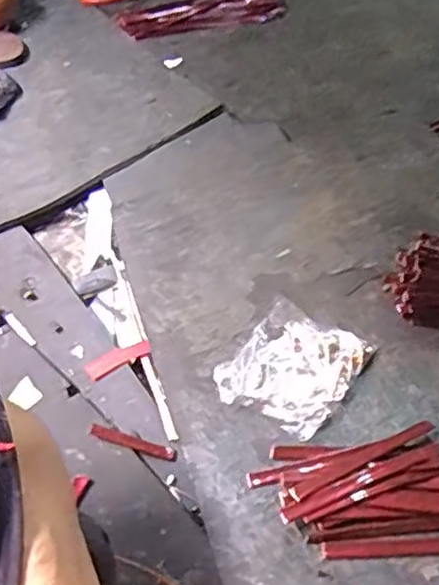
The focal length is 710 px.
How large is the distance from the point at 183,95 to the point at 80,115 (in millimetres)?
158

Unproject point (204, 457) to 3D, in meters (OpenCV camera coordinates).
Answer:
(-0.014, 0.154, 0.663)

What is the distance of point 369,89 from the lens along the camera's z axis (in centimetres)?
98.5

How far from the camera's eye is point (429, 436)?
0.641 m

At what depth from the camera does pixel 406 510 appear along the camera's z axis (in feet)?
1.987

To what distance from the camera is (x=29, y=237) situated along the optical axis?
2.895 feet

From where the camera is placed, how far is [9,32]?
117.8 cm

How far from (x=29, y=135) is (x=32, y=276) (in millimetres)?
290

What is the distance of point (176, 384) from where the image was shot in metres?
0.720

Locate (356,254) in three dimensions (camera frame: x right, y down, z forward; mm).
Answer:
(155, -43, 807)

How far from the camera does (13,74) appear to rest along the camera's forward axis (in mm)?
1127

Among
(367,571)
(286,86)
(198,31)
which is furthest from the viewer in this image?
(198,31)

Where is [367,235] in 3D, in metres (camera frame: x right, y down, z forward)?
(0.170, -0.066, 0.818)

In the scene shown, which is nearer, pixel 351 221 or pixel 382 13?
pixel 351 221

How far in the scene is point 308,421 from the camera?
67.5cm

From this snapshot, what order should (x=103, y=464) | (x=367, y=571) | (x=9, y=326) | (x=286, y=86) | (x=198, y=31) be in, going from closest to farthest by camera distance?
1. (x=367, y=571)
2. (x=103, y=464)
3. (x=9, y=326)
4. (x=286, y=86)
5. (x=198, y=31)

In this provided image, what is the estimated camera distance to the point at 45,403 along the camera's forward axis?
2.263 feet

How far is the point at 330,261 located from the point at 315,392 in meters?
0.175

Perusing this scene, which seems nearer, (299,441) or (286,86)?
(299,441)

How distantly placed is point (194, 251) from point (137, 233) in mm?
80

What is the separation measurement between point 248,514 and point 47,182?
53.0cm

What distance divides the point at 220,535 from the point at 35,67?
83.7 centimetres
